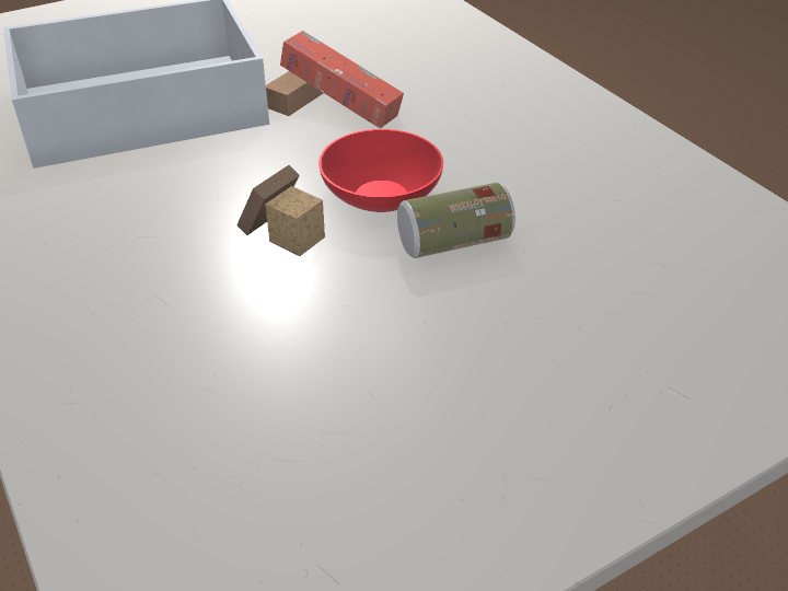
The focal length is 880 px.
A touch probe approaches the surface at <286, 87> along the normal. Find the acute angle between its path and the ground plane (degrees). 89°
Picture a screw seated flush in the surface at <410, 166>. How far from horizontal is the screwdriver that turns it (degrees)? 48°
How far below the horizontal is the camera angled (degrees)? 41°
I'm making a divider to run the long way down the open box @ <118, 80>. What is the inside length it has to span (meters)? 0.301 meters
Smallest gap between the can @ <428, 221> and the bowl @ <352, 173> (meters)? 0.011 meters
